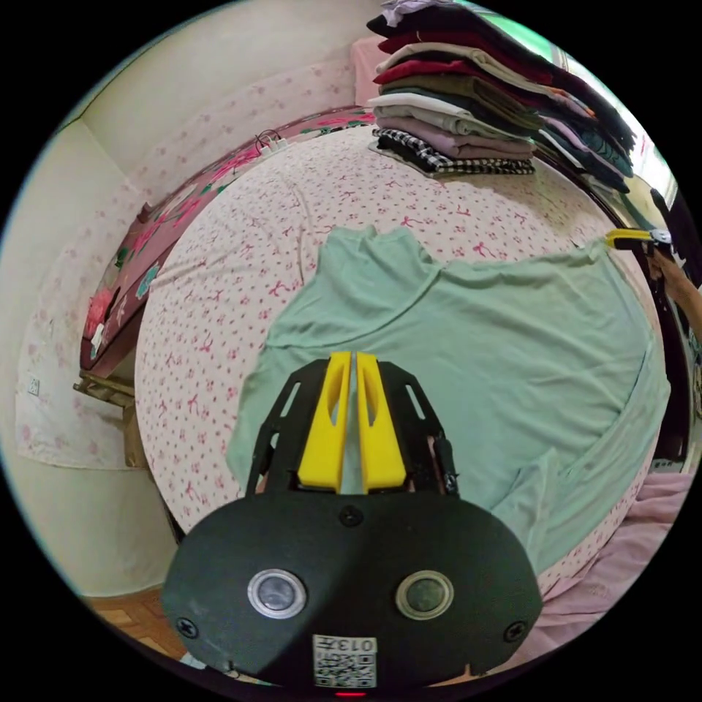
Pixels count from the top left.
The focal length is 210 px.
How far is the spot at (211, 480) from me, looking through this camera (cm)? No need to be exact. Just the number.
18
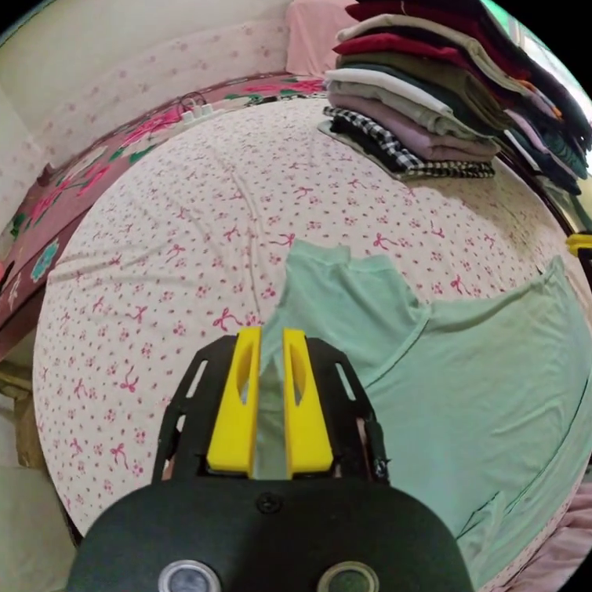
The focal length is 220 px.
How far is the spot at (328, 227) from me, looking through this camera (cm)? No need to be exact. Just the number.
26
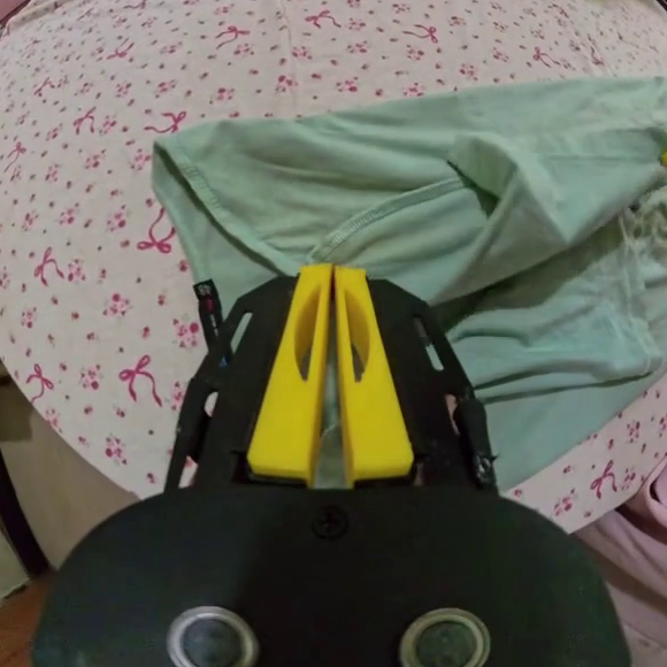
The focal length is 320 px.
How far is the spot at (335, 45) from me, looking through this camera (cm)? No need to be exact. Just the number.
17
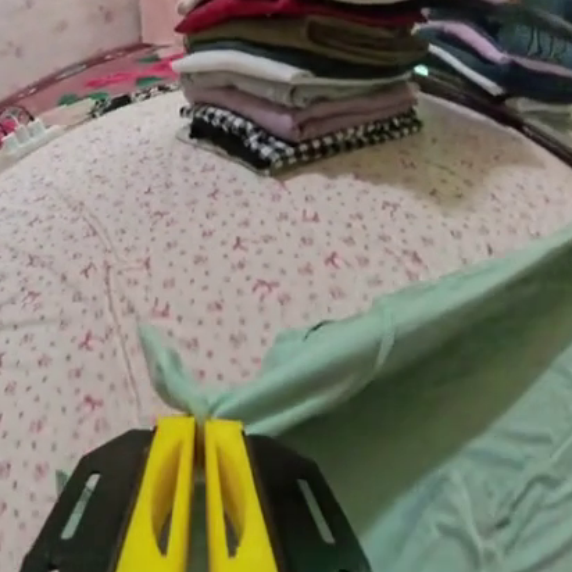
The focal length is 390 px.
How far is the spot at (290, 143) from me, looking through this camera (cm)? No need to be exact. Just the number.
54
